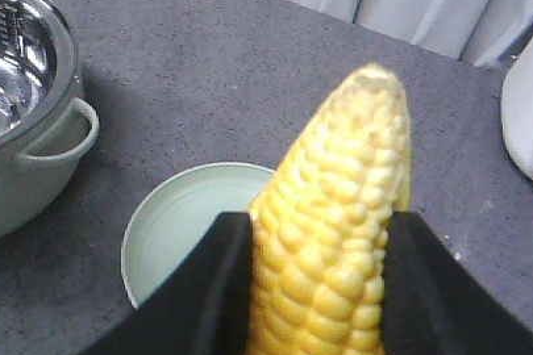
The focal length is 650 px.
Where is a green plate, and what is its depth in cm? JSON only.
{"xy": [177, 213], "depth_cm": 60.4}
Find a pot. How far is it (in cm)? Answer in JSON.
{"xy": [3, 33], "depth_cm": 60.6}
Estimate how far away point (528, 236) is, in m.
0.691
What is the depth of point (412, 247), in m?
0.101
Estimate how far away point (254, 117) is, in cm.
72.0
